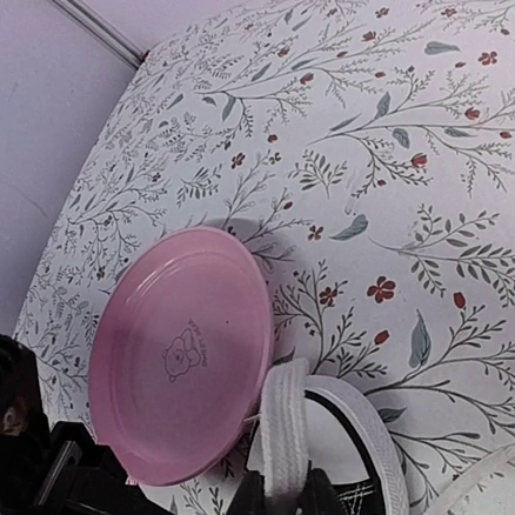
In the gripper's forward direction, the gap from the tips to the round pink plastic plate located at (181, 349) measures 18.8 cm.
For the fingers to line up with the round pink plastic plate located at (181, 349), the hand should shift 7.6 cm left.
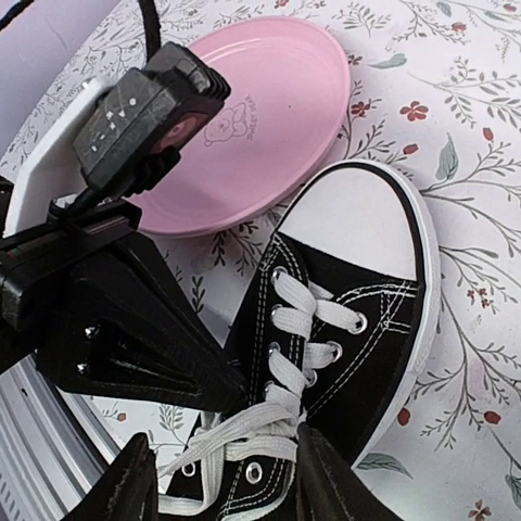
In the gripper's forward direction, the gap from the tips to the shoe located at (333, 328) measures 6.0 cm.
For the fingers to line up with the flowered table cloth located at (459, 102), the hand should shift 14.4 cm right.
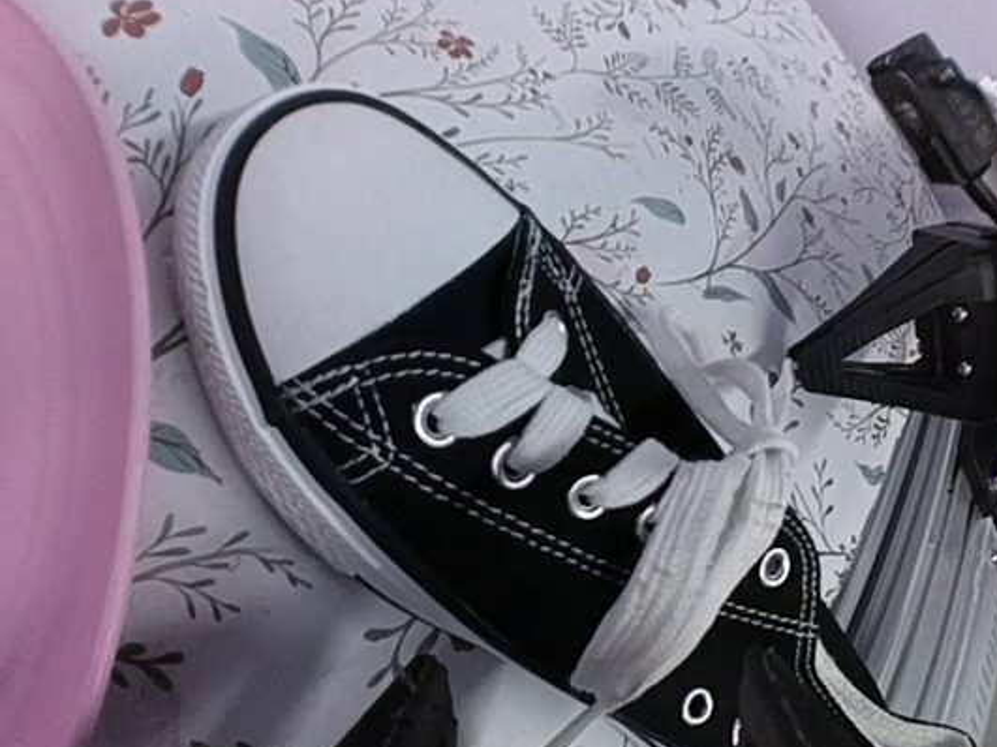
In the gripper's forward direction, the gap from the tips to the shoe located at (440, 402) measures 2.8 cm.
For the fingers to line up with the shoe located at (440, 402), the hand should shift 2.6 cm left.
